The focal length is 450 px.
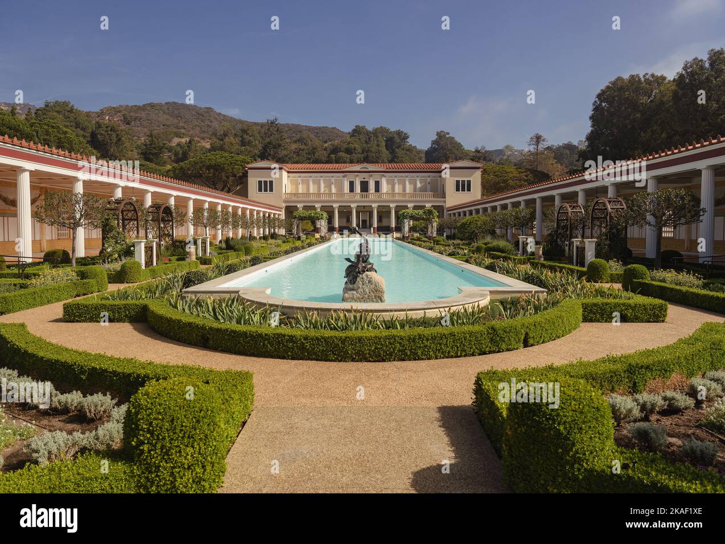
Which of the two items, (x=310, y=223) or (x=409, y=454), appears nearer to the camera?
(x=409, y=454)

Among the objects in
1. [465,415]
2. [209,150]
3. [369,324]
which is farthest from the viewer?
[209,150]

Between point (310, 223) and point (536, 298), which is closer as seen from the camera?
point (536, 298)

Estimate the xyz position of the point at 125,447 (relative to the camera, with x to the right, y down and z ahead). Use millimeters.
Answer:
(-1575, 1165, 3015)

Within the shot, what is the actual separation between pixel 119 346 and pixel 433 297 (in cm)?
659

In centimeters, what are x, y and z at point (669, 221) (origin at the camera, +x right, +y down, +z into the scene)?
(952, -158, 1412)

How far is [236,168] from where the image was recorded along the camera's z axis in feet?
188

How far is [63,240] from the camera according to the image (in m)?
24.3

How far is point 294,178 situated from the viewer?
5613cm

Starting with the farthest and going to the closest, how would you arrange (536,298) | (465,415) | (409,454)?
(536,298) → (465,415) → (409,454)

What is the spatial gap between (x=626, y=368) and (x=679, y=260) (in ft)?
48.9

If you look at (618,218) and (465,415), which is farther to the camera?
(618,218)

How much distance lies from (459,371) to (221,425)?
10.5ft

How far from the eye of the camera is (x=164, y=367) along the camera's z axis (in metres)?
4.46

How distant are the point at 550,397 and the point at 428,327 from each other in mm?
3729

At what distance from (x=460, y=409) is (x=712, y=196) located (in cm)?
1495

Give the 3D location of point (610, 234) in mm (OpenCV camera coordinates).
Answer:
(8867, -1330, 16246)

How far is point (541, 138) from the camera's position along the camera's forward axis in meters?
78.2

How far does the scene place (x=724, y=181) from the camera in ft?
66.6

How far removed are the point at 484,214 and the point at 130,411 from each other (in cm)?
4281

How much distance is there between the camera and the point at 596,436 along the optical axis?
8.70 ft

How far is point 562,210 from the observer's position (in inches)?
734

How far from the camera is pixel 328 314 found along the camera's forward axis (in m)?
6.83
